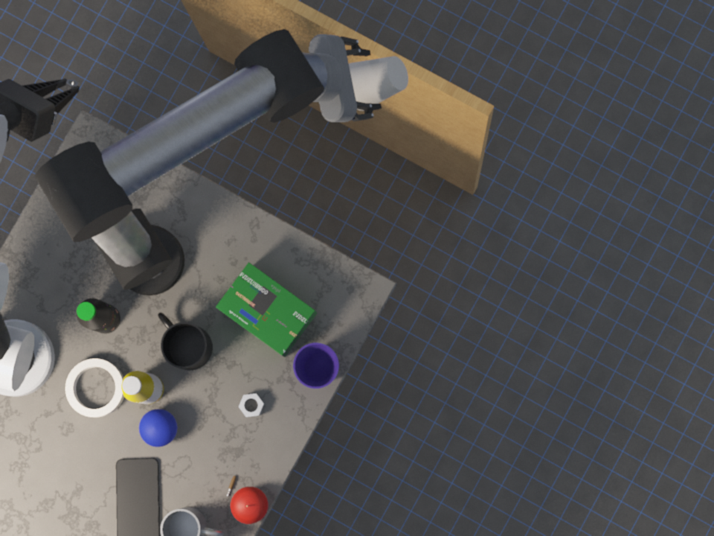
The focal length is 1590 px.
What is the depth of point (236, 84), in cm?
228.9
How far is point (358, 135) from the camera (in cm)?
354.3
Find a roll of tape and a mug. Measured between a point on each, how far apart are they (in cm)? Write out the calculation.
Roll of tape: at (74, 379), depth ~ 281.6 cm
Mug: at (185, 345), depth ~ 283.4 cm
Difference in the image plane ~ 20.3 cm
Depth difference = 283.4 - 281.6 = 1.8 cm
Total distance = sqrt(difference in the image plane**2 + depth difference**2) = sqrt(20.3**2 + 1.8**2) = 20.4 cm
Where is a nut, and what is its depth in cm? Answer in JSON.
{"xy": [244, 402], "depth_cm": 280.2}
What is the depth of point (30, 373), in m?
2.809
